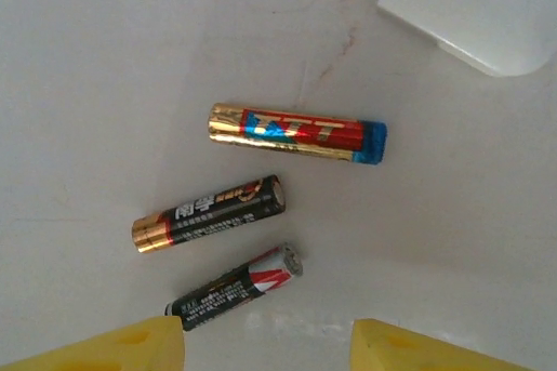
<question>If you edit the photo so the glossy gold-and-red battery at <296, 133> and the black-and-gold battery at <178, 224> trade places, would the glossy gold-and-red battery at <296, 133> then be on the right or left of the black-and-gold battery at <178, 224>?
Options: left | right</question>
<answer>left</answer>
<question>Does the black-and-gold battery at <178, 224> appear somewhere other than left of the photo's centre?
Options: no | yes</question>
<answer>no</answer>
<question>Tearing strips off a print of this image starting at its bottom, which of the glossy gold-and-red battery at <296, 133> or the black-and-silver battery at <237, 289> is torn away first?
Options: the glossy gold-and-red battery | the black-and-silver battery</question>
<answer>the black-and-silver battery</answer>
<question>Suppose the batteries at <208, 212> and the glossy gold-and-red battery at <296, 133> trade spots. Would the batteries at <208, 212> then be the one farther right in the image?
Options: yes | no</question>
<answer>yes</answer>
